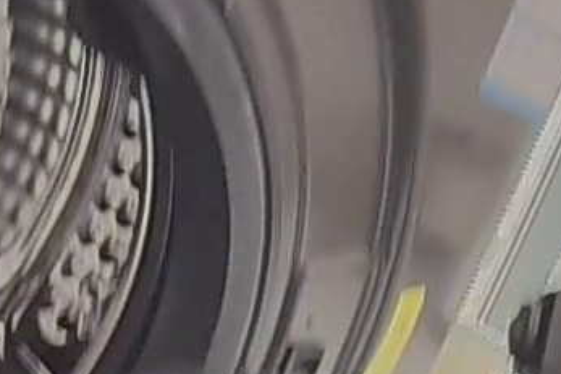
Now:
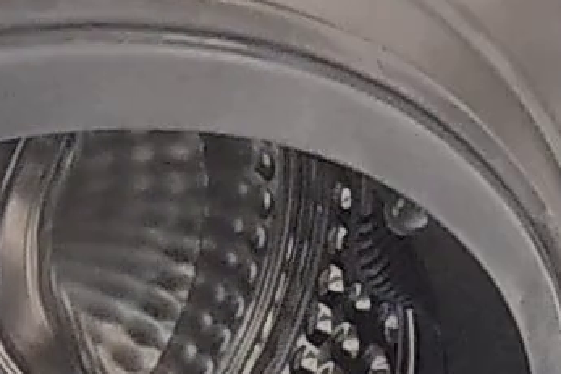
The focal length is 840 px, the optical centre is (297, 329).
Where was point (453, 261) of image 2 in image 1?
[135, 2]
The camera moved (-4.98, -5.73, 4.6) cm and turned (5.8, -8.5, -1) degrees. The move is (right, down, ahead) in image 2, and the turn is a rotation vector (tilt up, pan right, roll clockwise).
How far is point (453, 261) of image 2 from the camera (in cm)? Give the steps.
Match in image 1: (135, 2)
Lens distortion: too large to triangulate
Depth by eye ≈ 21.0 cm
